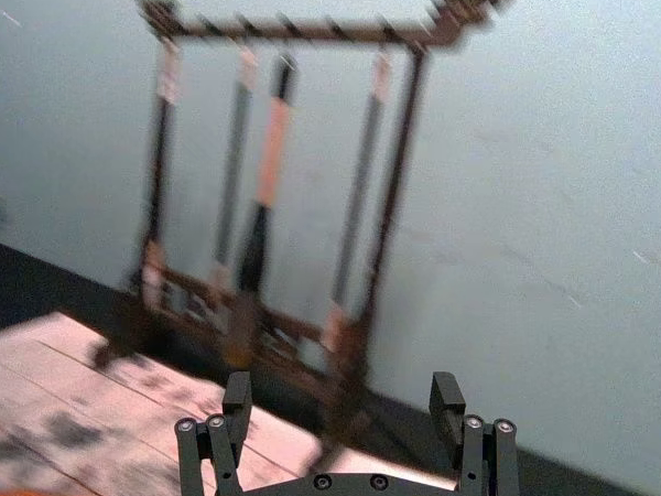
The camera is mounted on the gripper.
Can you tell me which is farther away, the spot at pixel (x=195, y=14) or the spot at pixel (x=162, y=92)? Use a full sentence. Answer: Comparing the spot at pixel (x=195, y=14) with the spot at pixel (x=162, y=92), the object at greater depth is the spot at pixel (x=195, y=14).
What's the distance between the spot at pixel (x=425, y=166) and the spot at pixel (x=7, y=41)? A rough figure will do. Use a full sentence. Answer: Measured in 3D, the distance from the spot at pixel (x=425, y=166) to the spot at pixel (x=7, y=41) is 28 in.
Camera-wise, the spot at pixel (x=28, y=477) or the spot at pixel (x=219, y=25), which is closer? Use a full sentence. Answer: Of the spot at pixel (x=28, y=477) and the spot at pixel (x=219, y=25), the one in front from the camera's view is the spot at pixel (x=28, y=477).
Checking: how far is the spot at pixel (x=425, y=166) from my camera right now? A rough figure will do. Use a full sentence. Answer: The camera sees the spot at pixel (x=425, y=166) at a depth of 17 in.
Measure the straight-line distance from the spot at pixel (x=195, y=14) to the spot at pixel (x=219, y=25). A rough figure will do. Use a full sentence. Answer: Going straight from the spot at pixel (x=195, y=14) to the spot at pixel (x=219, y=25) covers 8 in.
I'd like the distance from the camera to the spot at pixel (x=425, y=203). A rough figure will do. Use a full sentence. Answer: The spot at pixel (x=425, y=203) appears at a camera distance of 17 in.
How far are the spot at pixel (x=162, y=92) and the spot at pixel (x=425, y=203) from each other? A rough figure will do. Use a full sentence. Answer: Taking depth into account, the spot at pixel (x=162, y=92) and the spot at pixel (x=425, y=203) are 11 in apart.
